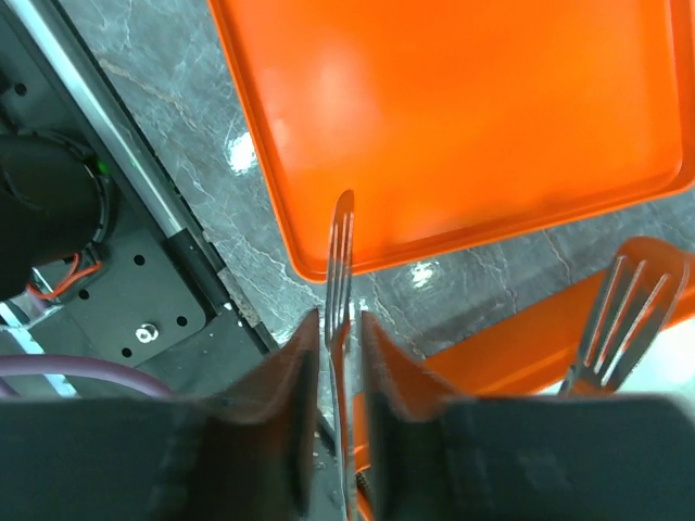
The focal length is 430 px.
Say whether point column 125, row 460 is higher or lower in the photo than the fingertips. Lower
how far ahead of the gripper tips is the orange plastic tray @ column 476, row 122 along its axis 105mm
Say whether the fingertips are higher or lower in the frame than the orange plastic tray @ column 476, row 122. Lower
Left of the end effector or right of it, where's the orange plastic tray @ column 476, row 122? Right
